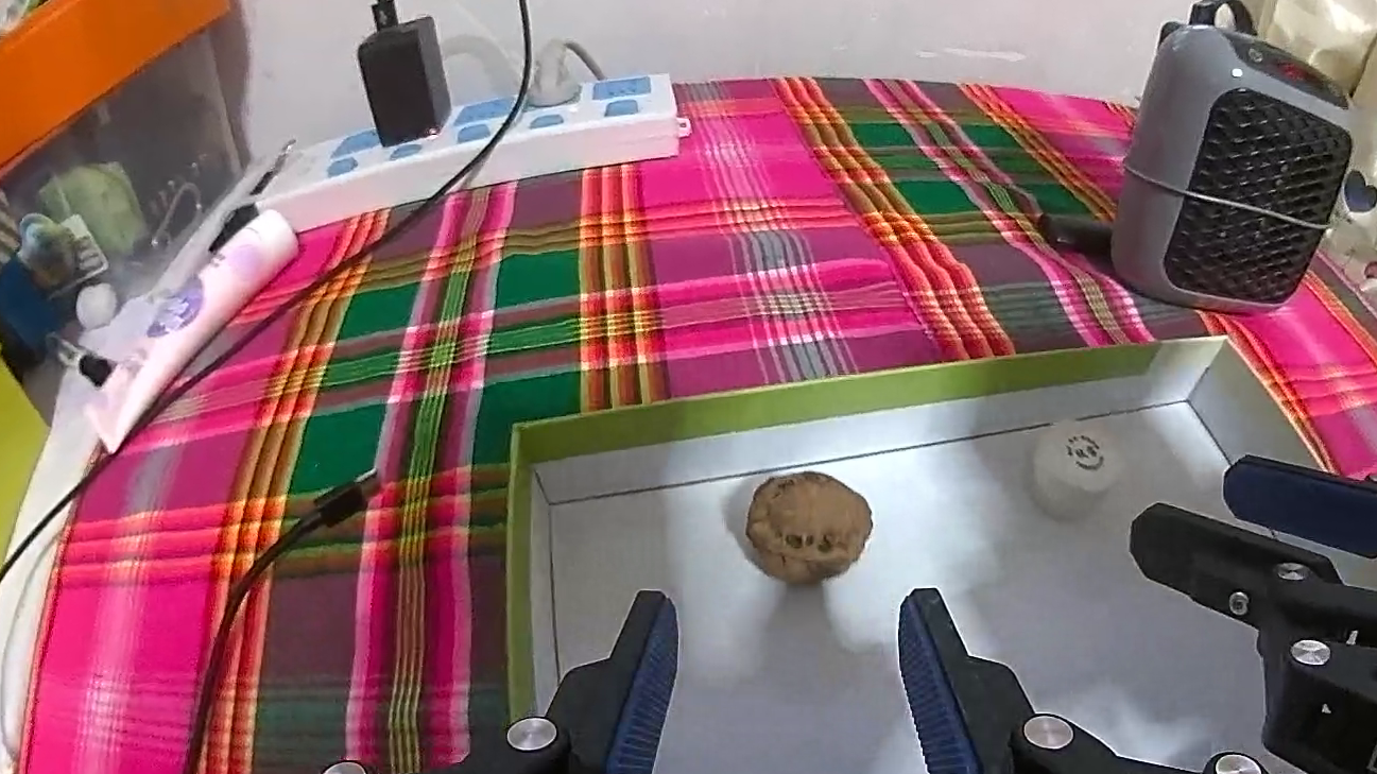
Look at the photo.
Moving the white power strip over to the brown walnut requires a horizontal shift in the frame to the right.
If the robot picked up the green-rimmed white box at (851, 389), it would carry it to the white power strip by moving it to the left in the frame.
Sliding the black charger over to the green-rimmed white box at (851, 389) would move it in the image in this vertical direction: down.
Horizontal move in the image needed to bring the brown walnut to the black charger: left.
The answer for where the brown walnut is vertically in the image relative to the black charger is down.
